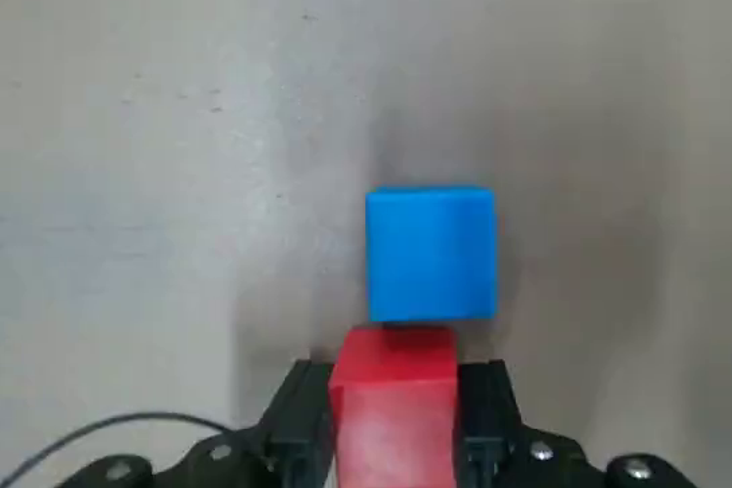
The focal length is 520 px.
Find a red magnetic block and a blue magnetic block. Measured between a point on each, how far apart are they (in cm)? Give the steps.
Red magnetic block: at (392, 385), depth ~ 12.9 cm
Blue magnetic block: at (431, 234), depth ~ 14.0 cm
Gap across the image ~ 3.8 cm
Depth gap = 14.0 - 12.9 = 1.1 cm
Distance = sqrt(gap across the image**2 + depth gap**2) = sqrt(3.8**2 + 1.1**2) = 4.0 cm
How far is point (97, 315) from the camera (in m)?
0.169
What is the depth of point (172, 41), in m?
0.162
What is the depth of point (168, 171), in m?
0.166
